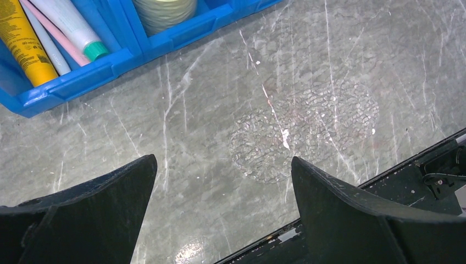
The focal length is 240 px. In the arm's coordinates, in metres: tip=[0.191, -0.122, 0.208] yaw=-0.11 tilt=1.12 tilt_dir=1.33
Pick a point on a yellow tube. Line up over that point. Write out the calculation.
Yellow tube: at (18, 37)
Spot straight below the gripper: (191, 173)
Offset right in the picture: about -0.220 m
Offset up in the picture: about 0.159 m
Picture right, in the arm's axes = (cos(yaw), sin(yaw)) = (cos(-0.11), sin(-0.11)) = (0.994, -0.110)
Picture up, in the arm's axes = (-sin(yaw), cos(yaw)) = (0.110, 0.994)
Move = offset right * picture right + offset up * picture up = -0.220 * (0.994, -0.110) + 0.159 * (0.110, 0.994) = (-0.201, 0.182) m
Goal = tip + move = (0.191, -0.122) + (-0.201, 0.182) = (-0.010, 0.060) m
Distance to move = sqrt((-0.201)^2 + 0.182^2) = 0.271 m
Lined up before the move (within 0.02 m)? 0.271 >= 0.02, so no
